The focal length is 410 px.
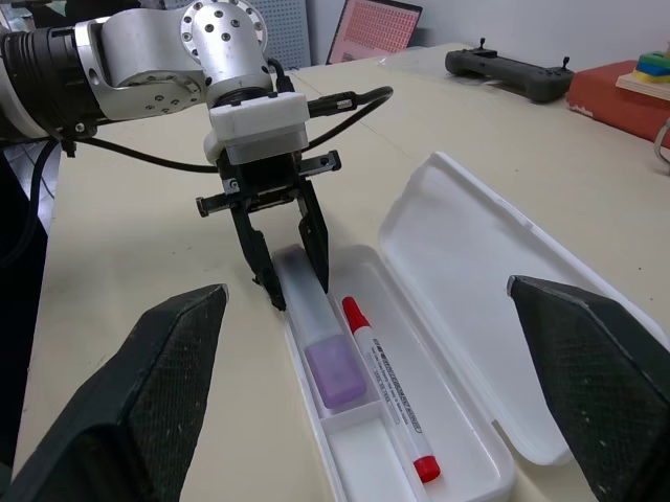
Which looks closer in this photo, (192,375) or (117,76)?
(192,375)

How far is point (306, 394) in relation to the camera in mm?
250

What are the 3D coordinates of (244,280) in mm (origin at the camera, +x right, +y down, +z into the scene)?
(-68, 23, 330)

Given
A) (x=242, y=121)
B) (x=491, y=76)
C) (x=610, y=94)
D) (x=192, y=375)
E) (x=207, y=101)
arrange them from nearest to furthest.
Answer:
1. (x=192, y=375)
2. (x=242, y=121)
3. (x=207, y=101)
4. (x=610, y=94)
5. (x=491, y=76)

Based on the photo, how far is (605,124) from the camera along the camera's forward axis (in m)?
0.54

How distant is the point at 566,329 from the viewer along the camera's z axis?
0.257ft

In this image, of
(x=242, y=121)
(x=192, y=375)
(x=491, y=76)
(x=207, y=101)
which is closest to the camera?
(x=192, y=375)

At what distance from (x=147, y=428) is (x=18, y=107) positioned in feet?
0.94

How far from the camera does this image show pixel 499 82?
0.67 meters

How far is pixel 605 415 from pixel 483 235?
0.19 meters

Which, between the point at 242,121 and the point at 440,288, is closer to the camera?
the point at 242,121

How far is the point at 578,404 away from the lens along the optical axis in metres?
0.07

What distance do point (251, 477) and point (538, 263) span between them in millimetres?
188

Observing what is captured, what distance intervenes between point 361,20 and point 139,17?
984 millimetres

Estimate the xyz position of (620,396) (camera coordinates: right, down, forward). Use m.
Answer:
(0.046, 0.023, 0.064)

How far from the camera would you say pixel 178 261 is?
0.35 m

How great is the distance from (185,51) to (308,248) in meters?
0.15

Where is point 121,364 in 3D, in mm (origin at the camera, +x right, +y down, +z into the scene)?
(-33, 18, 65)

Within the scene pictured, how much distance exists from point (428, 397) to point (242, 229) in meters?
0.16

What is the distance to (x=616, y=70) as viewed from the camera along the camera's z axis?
546mm

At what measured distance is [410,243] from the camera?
30.8 centimetres

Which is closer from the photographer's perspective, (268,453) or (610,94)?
(268,453)

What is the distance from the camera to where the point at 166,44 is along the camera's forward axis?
0.844 feet
